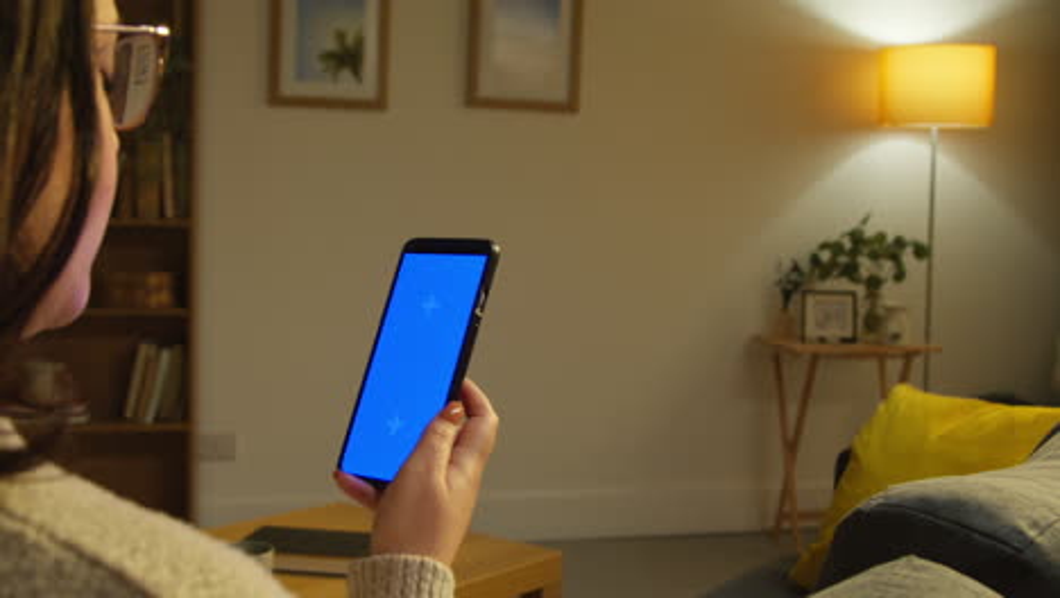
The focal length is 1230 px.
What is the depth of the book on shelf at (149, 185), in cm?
376.4
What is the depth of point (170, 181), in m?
3.789
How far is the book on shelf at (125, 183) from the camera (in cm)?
375.8
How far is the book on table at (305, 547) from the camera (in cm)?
212.3
